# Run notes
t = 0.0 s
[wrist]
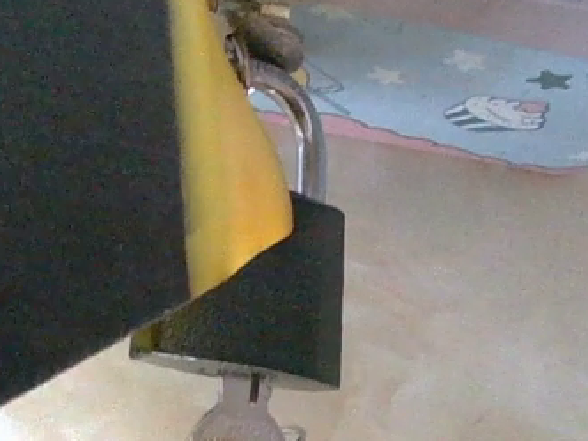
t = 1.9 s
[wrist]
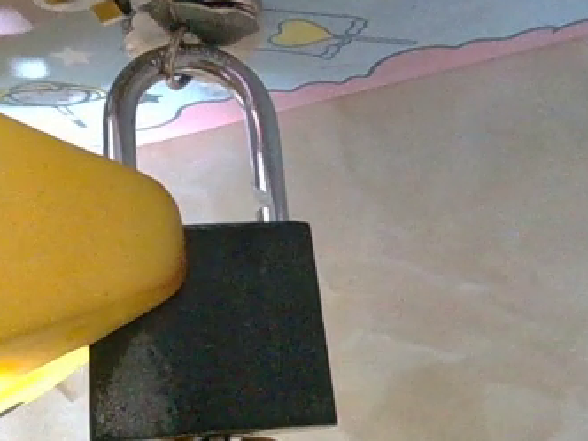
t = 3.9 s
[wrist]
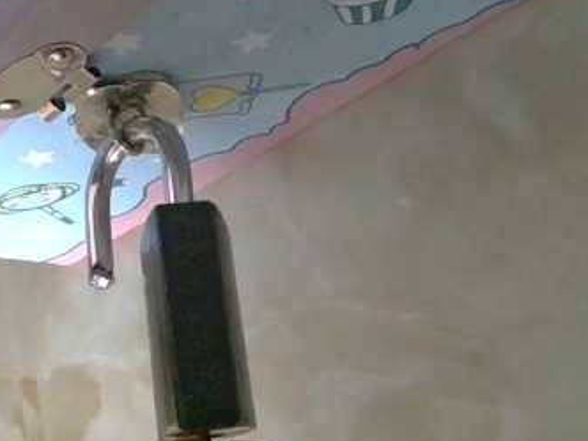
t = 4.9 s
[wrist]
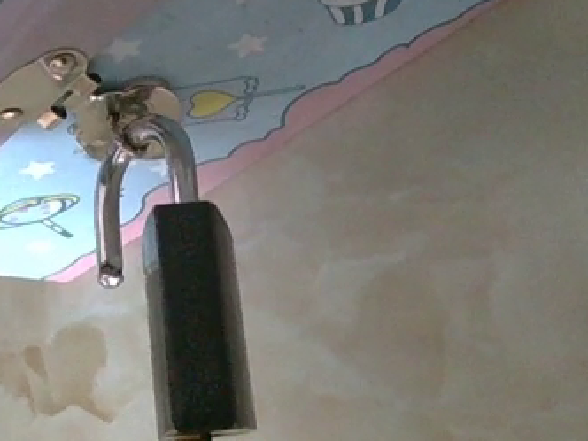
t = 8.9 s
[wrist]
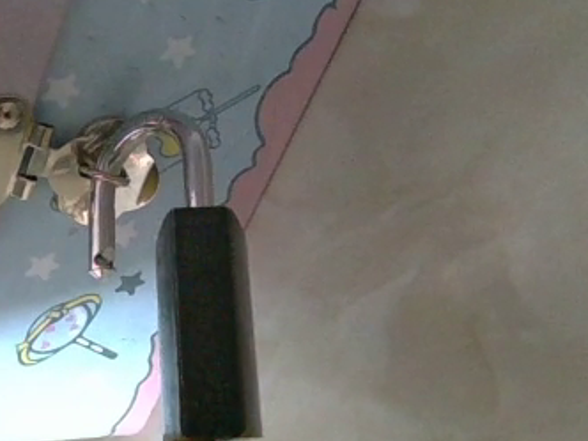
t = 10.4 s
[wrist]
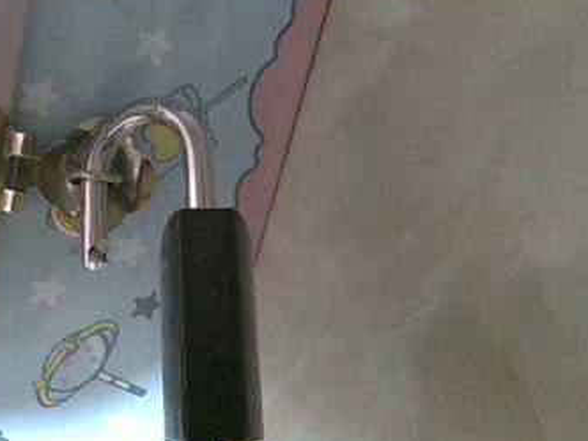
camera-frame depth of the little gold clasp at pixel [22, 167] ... 0.126 metres
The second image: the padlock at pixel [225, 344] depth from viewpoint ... 0.090 metres
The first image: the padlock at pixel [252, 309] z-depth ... 0.090 metres
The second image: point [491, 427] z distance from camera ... 0.120 metres
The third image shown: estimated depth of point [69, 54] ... 0.107 metres
